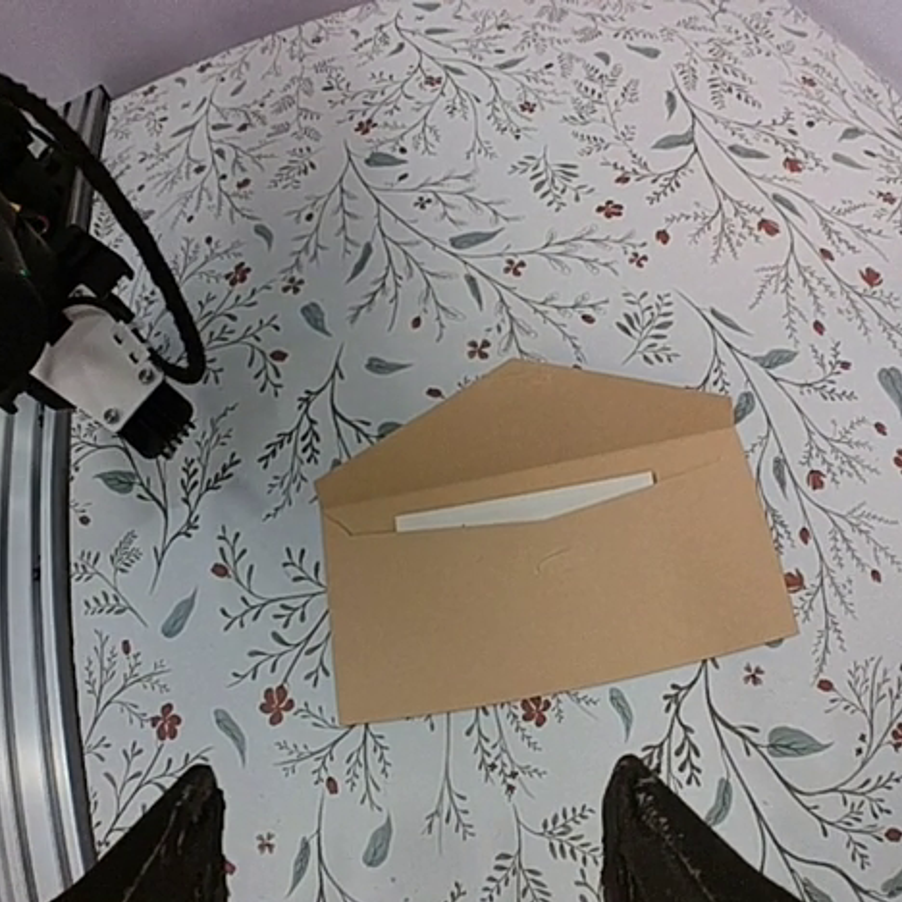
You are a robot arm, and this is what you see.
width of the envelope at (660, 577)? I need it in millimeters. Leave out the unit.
152
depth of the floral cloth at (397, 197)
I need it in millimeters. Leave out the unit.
427
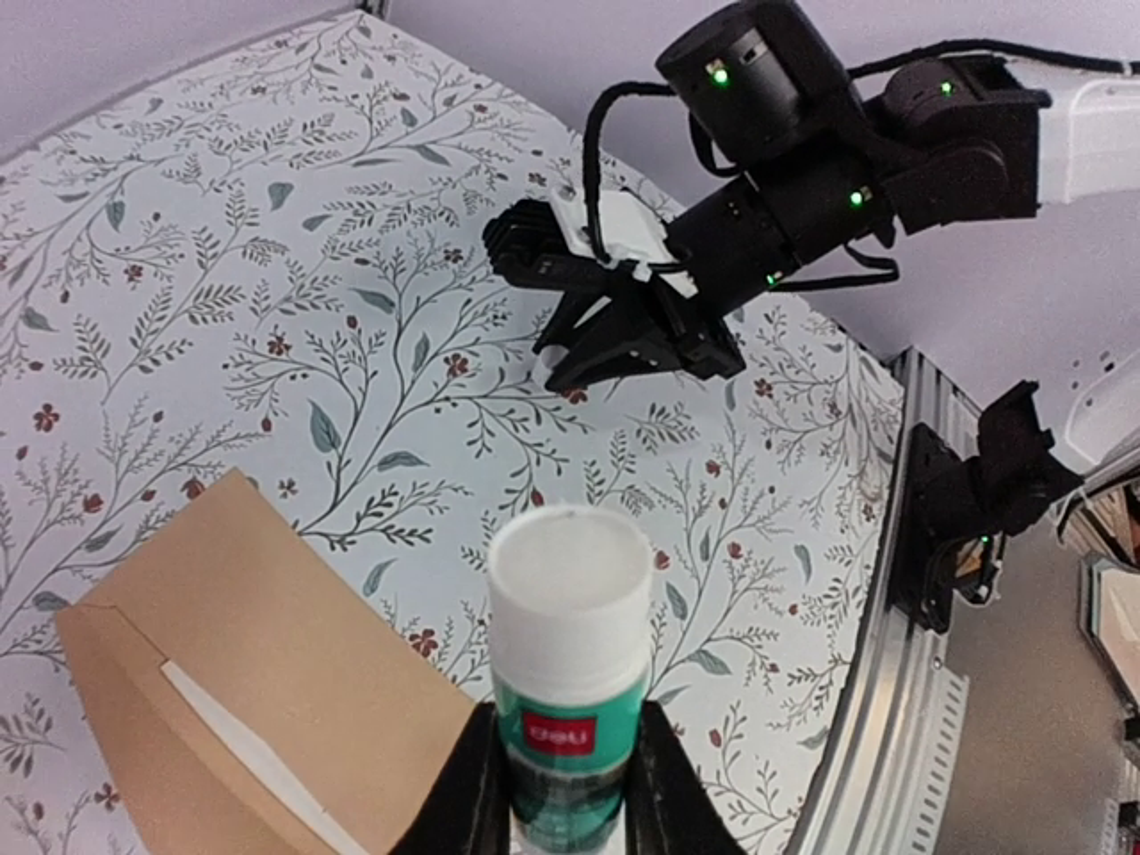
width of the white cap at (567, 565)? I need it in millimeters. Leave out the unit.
16
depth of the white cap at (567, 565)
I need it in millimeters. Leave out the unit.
60
